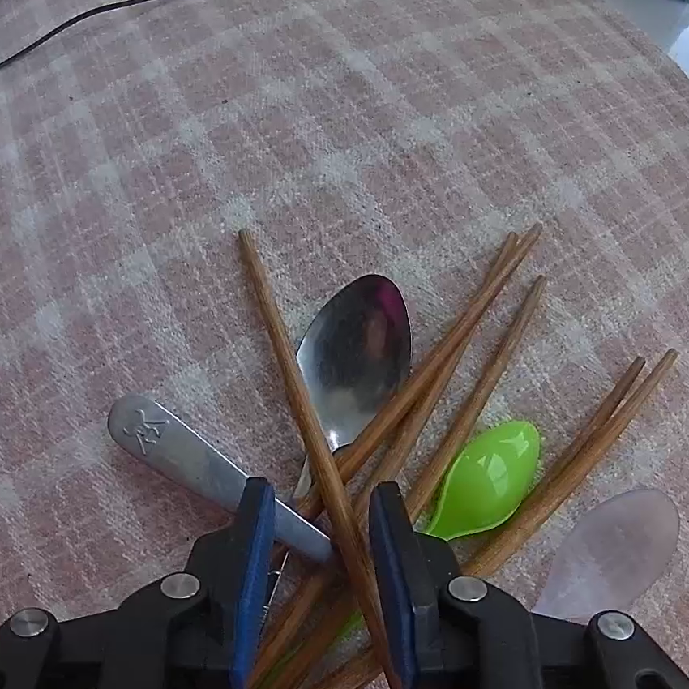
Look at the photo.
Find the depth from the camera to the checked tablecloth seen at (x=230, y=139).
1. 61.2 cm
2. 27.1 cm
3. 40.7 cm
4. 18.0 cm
4
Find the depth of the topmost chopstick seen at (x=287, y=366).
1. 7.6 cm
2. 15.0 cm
2
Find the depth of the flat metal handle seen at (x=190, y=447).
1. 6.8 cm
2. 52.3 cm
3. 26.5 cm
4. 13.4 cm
4
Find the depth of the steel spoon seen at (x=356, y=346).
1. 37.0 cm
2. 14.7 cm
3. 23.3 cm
2
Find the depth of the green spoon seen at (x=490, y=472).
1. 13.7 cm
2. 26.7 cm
1
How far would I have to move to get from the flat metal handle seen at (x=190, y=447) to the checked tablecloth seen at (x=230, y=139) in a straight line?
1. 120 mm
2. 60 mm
1
